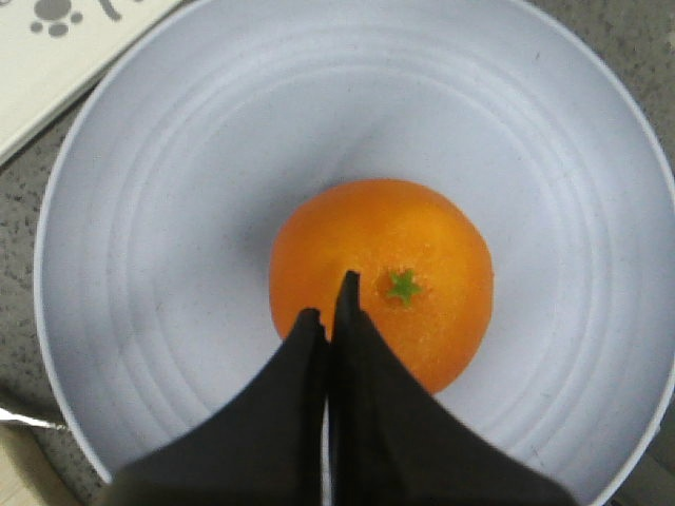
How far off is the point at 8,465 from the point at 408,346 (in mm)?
149

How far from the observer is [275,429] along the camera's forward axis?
0.07 meters

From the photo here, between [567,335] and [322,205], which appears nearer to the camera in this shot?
[322,205]

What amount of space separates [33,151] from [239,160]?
0.08m

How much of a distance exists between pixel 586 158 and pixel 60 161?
0.19 metres

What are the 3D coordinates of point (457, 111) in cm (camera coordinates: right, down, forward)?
(5.0, -5.0, 21.7)

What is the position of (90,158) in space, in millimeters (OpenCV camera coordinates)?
(-88, -25, 184)

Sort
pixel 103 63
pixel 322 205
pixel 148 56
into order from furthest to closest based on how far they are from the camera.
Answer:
pixel 103 63 > pixel 148 56 > pixel 322 205

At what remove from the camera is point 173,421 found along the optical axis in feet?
0.65

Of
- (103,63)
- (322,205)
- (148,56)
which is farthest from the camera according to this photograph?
(103,63)

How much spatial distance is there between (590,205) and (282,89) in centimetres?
13.2

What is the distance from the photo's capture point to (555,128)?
0.675 feet

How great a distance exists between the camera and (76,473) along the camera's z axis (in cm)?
19.6

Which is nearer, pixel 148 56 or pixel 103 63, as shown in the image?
pixel 148 56

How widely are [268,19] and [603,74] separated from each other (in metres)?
0.12

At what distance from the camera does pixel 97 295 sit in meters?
0.19

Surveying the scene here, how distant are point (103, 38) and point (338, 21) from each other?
9.5cm

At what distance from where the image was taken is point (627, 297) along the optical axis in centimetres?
19.6

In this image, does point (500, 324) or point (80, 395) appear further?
point (500, 324)

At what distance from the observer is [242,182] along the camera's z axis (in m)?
0.21

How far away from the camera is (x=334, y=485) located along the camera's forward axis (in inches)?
3.96

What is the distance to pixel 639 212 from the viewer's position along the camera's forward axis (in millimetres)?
194

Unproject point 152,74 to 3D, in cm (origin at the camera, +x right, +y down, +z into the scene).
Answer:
(-6.7, -5.6, 18.9)
